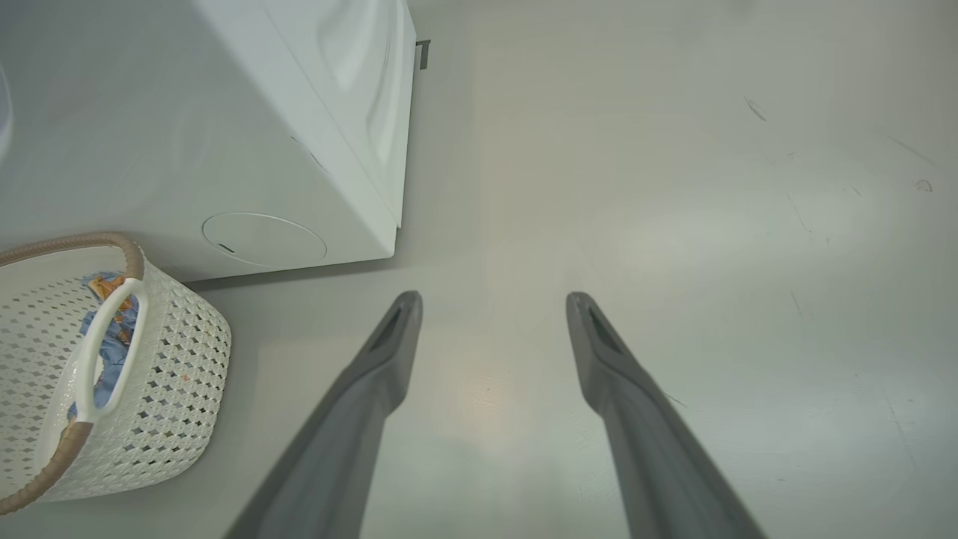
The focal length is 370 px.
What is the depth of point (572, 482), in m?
0.311
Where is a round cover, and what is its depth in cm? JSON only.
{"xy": [263, 239], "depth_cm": 36.3}
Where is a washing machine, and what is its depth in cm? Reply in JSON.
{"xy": [224, 112], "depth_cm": 23.3}
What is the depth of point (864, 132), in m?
0.415
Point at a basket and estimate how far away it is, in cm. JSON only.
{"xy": [165, 374], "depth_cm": 32.0}
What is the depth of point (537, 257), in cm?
41.7
